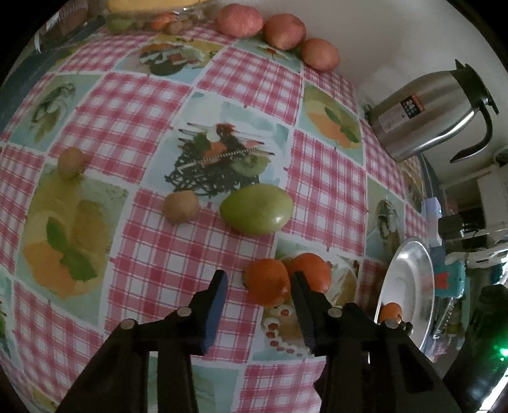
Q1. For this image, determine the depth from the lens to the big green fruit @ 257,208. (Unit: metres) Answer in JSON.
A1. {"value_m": 0.130}

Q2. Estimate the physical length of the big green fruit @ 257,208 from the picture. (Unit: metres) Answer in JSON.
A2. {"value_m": 0.054}

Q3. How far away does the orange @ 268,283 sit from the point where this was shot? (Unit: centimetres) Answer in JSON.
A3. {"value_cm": 12.6}

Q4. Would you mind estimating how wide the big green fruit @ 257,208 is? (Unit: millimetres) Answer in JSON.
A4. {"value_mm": 36}

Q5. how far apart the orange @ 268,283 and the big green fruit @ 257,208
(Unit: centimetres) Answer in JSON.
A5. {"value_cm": 5.0}

